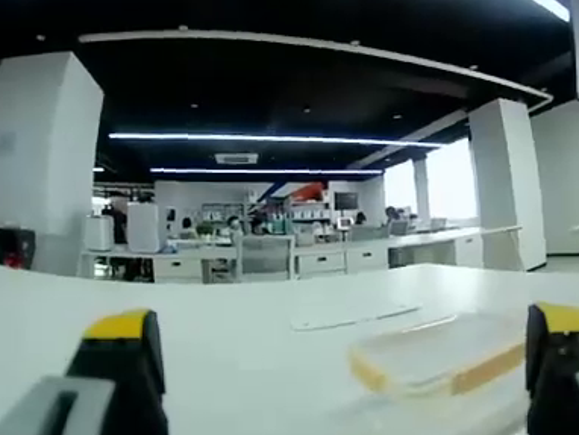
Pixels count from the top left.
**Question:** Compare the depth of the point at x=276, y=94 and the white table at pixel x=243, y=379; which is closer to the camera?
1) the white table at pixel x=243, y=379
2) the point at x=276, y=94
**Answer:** 1

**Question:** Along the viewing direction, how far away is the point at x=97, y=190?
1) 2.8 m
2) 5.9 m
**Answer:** 2

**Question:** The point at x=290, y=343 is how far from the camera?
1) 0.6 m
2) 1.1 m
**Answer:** 1

